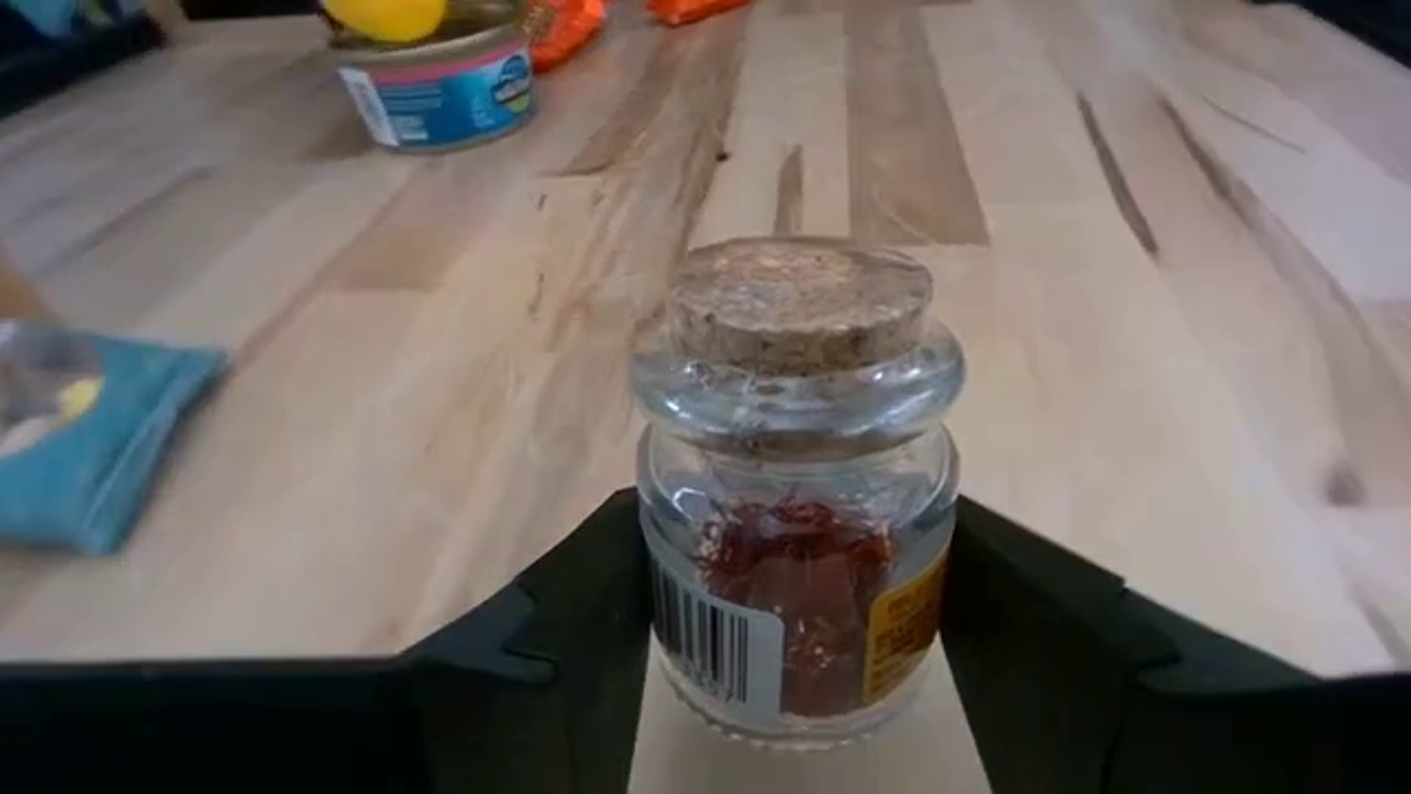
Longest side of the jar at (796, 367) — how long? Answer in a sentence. Judging from the image, the jar at (796, 367) is about 2.5 inches long.
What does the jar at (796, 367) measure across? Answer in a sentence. The jar at (796, 367) is roughly 1.4 inches across.
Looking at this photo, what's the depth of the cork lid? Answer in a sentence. The camera's distance to the cork lid comes out to 3.1 inches.
